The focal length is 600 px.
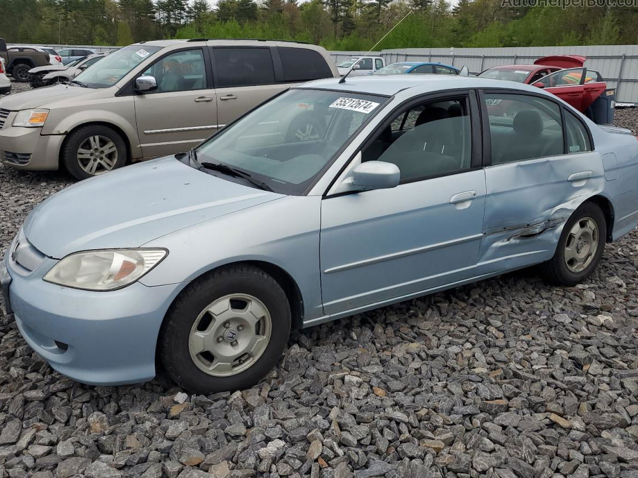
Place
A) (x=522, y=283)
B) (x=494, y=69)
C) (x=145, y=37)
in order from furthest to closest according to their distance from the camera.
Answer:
(x=145, y=37)
(x=494, y=69)
(x=522, y=283)

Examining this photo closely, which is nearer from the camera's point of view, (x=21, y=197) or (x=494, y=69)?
(x=21, y=197)

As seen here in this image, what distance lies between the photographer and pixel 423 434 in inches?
113

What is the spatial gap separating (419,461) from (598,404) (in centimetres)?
113

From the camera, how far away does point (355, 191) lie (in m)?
3.27

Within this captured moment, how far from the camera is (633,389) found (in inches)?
129

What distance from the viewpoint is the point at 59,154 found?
289 inches

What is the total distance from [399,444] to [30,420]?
1.78m

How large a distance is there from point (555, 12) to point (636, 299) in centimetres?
4574

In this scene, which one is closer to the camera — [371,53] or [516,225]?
[516,225]

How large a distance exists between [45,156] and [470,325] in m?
5.63

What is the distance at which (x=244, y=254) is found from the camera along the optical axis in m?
2.92

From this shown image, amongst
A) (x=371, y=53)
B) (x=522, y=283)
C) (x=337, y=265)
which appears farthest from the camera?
(x=371, y=53)

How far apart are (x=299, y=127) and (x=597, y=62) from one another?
22313mm

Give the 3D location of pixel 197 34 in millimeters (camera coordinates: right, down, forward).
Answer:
(-13260, -22238, 64379)

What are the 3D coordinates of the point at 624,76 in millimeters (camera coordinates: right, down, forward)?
(11125, -5936, 21483)

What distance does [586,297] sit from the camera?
176 inches

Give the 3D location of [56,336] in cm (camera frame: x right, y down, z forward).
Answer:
(-122, 45, 278)

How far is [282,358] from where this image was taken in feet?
11.4

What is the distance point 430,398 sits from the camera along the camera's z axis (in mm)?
3154

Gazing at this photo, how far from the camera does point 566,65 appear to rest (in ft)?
52.9

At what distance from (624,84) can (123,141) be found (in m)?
19.8

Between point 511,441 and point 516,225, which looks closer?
point 511,441
